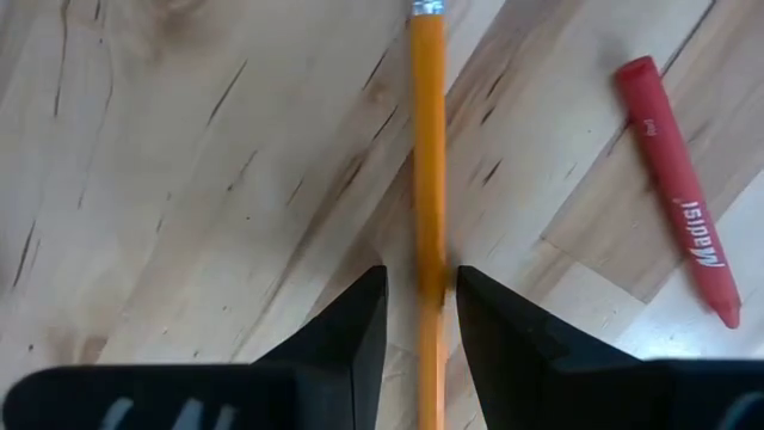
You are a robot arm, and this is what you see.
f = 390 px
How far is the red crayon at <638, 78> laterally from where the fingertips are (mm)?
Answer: About 51mm to the right.
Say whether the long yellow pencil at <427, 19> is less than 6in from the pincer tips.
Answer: Yes.
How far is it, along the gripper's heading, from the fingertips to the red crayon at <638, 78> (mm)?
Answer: Roughly 6mm.
